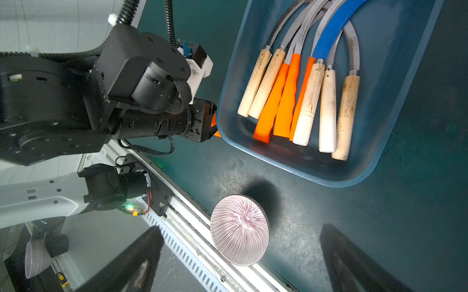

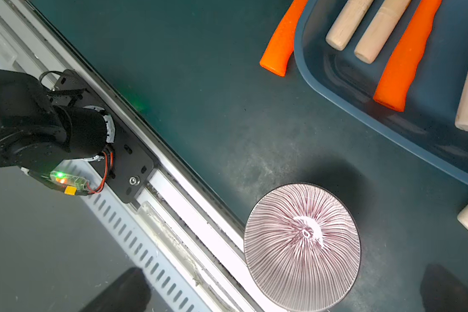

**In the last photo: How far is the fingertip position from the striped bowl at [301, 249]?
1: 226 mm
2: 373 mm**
1

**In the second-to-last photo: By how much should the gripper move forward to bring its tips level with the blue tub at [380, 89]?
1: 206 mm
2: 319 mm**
1

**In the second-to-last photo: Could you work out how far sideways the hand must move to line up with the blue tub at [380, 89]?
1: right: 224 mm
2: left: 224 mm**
1

